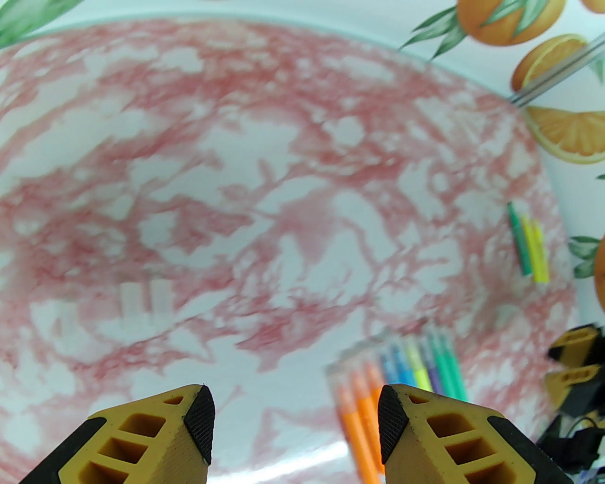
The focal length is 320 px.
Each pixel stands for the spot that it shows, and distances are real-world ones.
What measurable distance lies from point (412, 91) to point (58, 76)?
0.446 meters

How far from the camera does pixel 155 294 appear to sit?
0.698 ft

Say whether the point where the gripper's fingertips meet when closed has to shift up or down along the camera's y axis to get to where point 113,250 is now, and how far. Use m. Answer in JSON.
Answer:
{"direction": "up", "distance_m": 0.041}

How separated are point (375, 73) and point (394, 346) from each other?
33.4 cm

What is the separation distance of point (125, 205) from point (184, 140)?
7.5cm

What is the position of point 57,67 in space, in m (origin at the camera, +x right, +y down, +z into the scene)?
(-0.246, -0.182, 0.214)

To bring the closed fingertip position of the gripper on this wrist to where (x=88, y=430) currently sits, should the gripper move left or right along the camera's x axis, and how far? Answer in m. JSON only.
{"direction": "left", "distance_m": 0.045}

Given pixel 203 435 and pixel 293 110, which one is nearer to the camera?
pixel 203 435

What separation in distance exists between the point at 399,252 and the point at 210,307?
7.31 inches

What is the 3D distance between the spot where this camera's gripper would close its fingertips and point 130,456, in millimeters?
51

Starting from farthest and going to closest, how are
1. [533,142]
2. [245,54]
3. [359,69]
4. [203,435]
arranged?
1. [533,142]
2. [359,69]
3. [245,54]
4. [203,435]

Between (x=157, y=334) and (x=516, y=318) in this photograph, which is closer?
(x=157, y=334)

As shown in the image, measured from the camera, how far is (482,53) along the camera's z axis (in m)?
0.453

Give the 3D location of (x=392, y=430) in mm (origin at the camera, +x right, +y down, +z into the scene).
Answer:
(28, 54, 77)

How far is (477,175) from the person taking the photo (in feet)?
1.311

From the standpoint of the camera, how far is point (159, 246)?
0.222 meters

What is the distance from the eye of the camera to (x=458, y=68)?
505mm

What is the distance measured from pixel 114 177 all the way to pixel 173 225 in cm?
6.6

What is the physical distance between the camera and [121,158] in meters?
0.225

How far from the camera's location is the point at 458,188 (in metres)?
0.370

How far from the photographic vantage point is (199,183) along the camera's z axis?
0.246 m

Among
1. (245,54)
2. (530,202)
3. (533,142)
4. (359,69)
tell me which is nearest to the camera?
(245,54)

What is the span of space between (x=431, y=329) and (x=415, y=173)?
0.572ft

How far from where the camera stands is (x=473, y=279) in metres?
0.340

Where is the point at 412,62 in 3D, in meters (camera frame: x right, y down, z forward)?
(0.189, -0.290, 0.422)

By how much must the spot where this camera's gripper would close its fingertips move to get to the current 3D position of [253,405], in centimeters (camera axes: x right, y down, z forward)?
(-2.6, 7.6, 12.6)

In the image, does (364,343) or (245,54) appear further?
(245,54)
